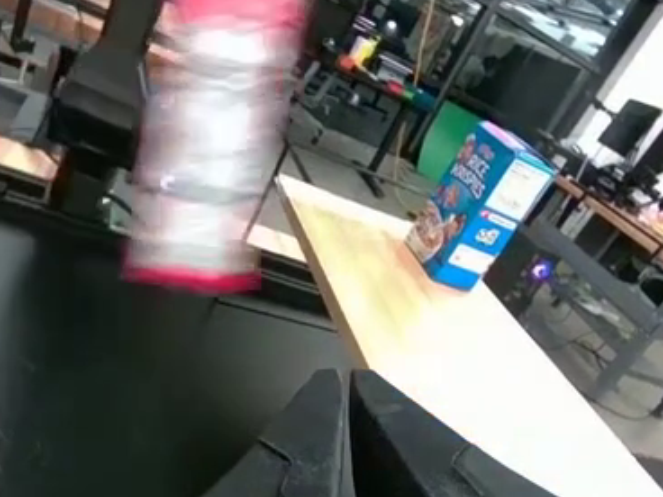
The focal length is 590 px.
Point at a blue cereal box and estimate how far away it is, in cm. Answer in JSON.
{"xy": [498, 177], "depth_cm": 44.4}
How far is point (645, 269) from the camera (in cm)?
343.2
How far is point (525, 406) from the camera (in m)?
0.371
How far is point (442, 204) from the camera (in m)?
0.501
